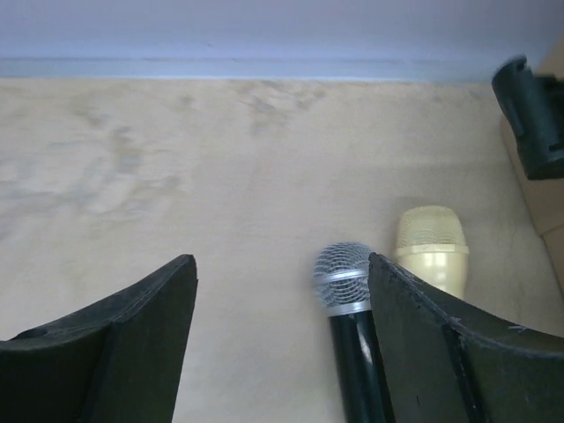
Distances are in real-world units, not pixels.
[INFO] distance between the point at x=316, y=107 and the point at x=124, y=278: 8 inches
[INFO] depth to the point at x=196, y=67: 14 inches
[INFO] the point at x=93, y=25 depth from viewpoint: 13 inches
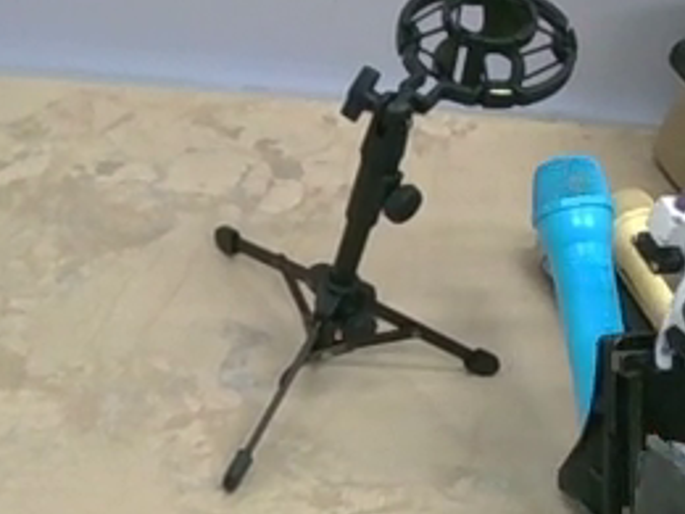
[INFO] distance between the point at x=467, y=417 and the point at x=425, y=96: 8 inches
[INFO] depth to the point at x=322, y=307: 25 inches
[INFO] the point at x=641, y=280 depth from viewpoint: 26 inches
